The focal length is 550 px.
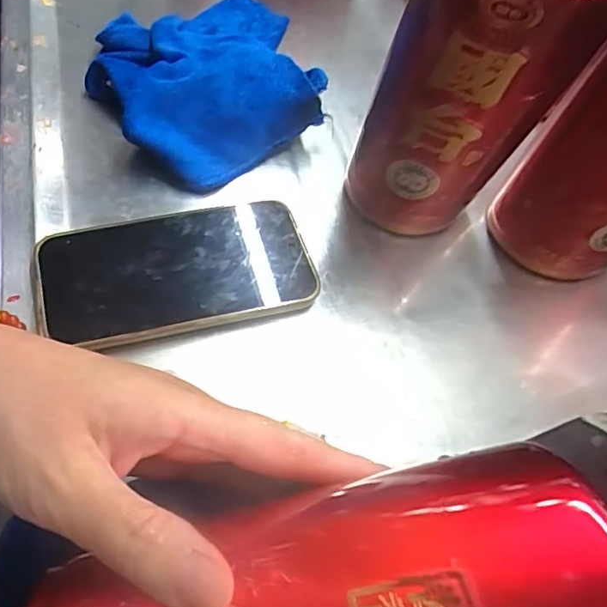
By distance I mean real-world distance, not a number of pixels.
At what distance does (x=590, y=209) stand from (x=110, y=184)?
27.2 cm

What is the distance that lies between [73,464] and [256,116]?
26.9cm

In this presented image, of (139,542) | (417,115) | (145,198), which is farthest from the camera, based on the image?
(145,198)

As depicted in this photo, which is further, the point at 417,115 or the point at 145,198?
the point at 145,198

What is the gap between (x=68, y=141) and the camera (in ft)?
1.160

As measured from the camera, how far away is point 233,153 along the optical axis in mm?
360

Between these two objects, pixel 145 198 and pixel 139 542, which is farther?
pixel 145 198

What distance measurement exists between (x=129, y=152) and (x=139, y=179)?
0.087 feet

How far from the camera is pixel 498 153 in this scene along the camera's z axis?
1.025ft

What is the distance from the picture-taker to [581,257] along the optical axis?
35.5 centimetres

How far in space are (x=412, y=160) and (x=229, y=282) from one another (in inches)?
4.67

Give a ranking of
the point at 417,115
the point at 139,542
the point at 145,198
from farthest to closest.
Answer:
the point at 145,198
the point at 417,115
the point at 139,542

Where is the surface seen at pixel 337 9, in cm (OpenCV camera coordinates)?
(2.3, -25.3, 47.4)

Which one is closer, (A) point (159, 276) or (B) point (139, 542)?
(B) point (139, 542)

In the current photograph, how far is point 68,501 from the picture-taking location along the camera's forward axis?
0.154 metres

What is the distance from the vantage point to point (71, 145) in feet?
1.152

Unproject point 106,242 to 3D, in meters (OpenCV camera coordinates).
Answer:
(-0.121, -0.038, 0.310)

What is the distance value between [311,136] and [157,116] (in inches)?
4.51

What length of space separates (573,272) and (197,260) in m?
0.222

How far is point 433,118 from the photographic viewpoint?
11.25 inches

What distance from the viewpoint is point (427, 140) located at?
29.7 cm

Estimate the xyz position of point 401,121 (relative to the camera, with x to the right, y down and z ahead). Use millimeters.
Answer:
(46, -97, 302)

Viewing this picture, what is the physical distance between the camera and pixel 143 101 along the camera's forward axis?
33.4cm
